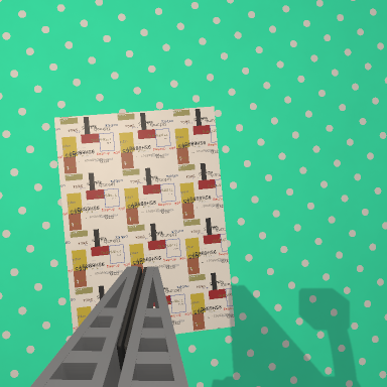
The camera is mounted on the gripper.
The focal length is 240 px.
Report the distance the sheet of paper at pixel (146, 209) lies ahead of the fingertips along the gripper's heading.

7.8 inches.

